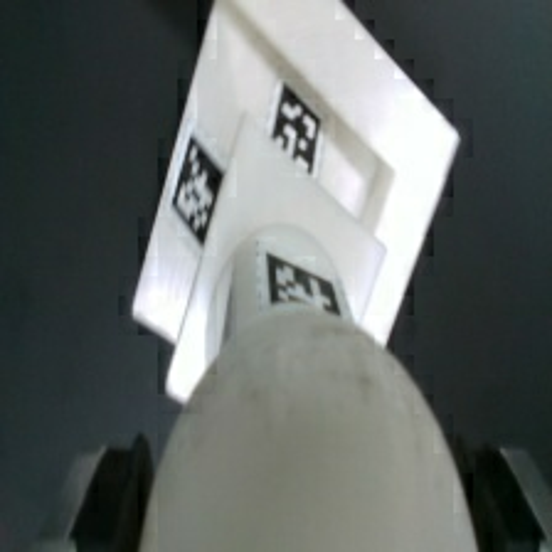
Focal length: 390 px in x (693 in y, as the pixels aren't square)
What distance is pixel (496, 264) from the camera at? approx. 20.7 centimeters
Quick one: depth of pixel (338, 97)? approx. 16.0 centimeters
What is the distance between the camera and pixel (75, 257)? approx. 18.6 centimeters
Along the viewing direction, how far away is pixel (109, 156)? approx. 18.1 centimeters
